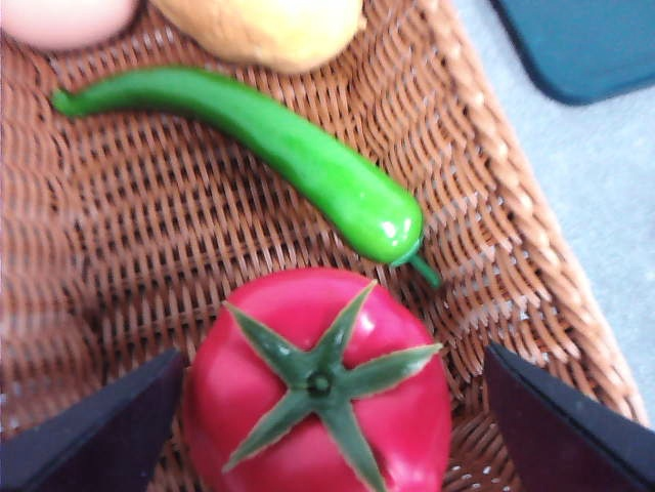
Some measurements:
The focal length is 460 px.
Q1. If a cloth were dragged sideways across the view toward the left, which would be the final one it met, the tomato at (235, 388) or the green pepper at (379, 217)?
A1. the tomato

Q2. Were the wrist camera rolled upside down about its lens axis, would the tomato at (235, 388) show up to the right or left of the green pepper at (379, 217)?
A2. right

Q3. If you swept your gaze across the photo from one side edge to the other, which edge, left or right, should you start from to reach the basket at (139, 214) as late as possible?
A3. right

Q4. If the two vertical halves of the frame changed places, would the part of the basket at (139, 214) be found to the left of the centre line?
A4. no

